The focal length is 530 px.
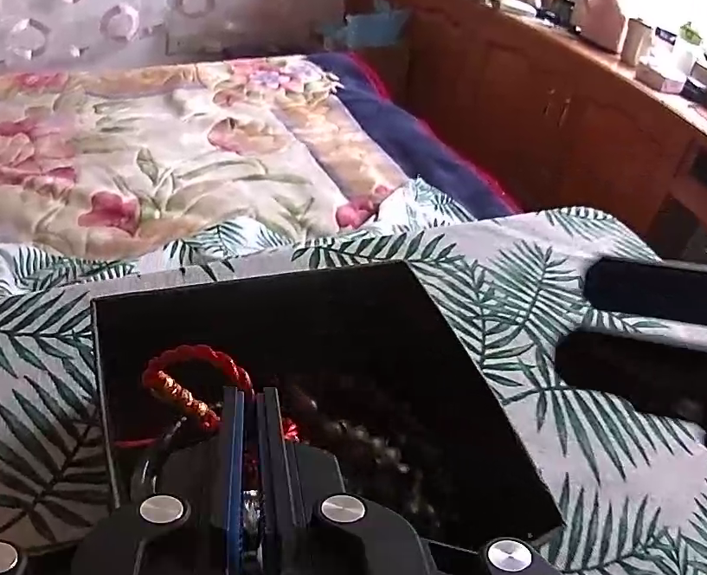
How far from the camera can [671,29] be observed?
4.244ft

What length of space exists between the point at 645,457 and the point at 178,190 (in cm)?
74.4

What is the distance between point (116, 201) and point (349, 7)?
1.652m

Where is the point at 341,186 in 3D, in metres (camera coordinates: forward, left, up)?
(0.907, 0.019, 0.173)

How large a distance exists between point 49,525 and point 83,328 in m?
0.099

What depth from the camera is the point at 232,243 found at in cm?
68.0

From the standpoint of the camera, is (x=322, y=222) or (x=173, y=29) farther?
(x=173, y=29)

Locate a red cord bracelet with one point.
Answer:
(196, 380)

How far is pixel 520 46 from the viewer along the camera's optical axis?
1.403 metres

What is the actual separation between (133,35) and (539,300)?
1.862 m

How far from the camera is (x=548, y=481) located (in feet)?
0.735

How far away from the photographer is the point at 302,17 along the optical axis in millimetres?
1933

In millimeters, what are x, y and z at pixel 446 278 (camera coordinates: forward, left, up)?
(313, -55, 5)

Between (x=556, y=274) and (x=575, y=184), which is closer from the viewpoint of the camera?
(x=556, y=274)

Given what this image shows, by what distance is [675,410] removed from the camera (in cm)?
10.6

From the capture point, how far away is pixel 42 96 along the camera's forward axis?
96.3 centimetres

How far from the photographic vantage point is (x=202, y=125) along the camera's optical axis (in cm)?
98.6
